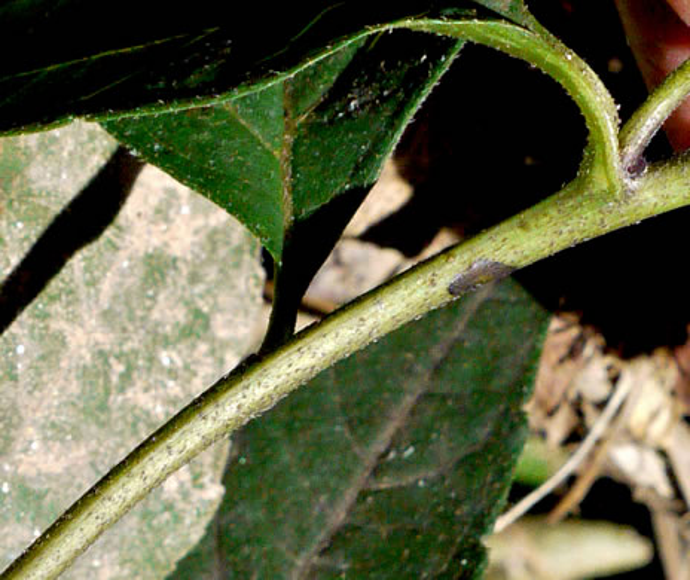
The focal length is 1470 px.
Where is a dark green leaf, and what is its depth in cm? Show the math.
Location: (298, 150)
Endpoints: (214, 201), (458, 43)
Span in pixels = sqrt((458 - 214)^2 + (201 - 43)^2) = 291 px
Actual span ≈ 3.0 cm
Depth = focal length * actual span / span in pixels = 1470 * 3.0 / 291 = 15.2 cm
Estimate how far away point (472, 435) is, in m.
0.194
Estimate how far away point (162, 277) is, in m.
0.190
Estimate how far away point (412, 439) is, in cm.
19.4
